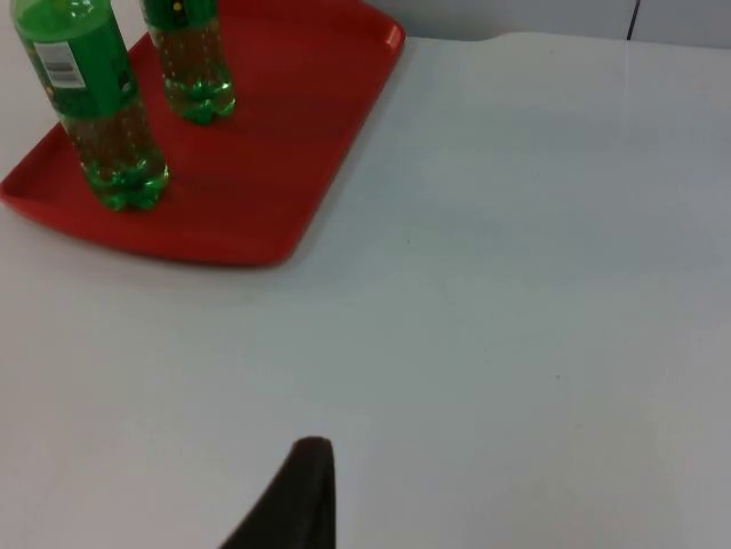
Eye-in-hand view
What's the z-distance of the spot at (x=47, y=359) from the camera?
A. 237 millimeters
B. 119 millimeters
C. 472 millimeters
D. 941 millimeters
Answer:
C. 472 millimeters
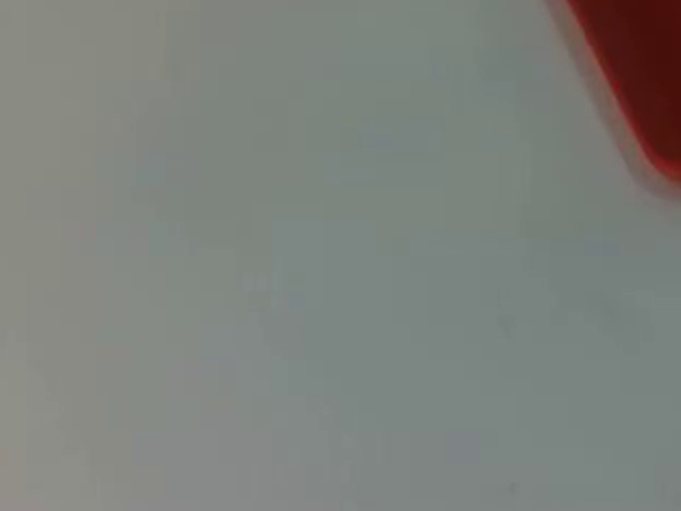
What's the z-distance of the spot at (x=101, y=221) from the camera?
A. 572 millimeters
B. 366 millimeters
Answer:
A. 572 millimeters
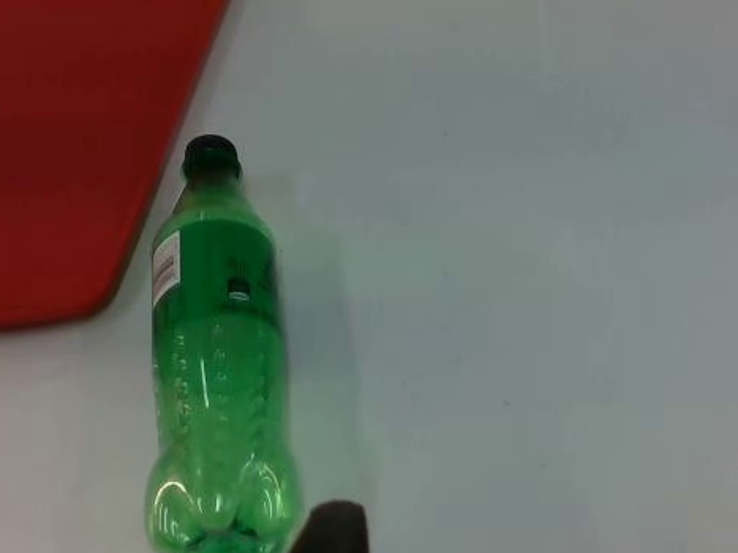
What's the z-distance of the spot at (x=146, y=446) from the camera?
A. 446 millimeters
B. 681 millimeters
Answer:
A. 446 millimeters
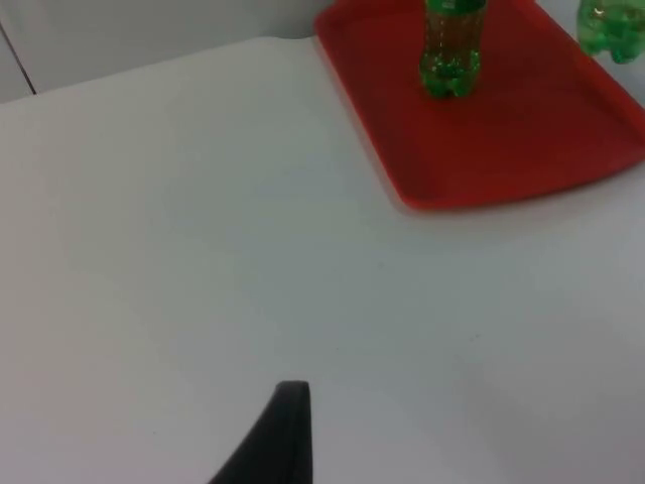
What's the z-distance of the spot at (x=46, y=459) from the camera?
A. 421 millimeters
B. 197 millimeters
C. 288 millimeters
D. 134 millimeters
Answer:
A. 421 millimeters
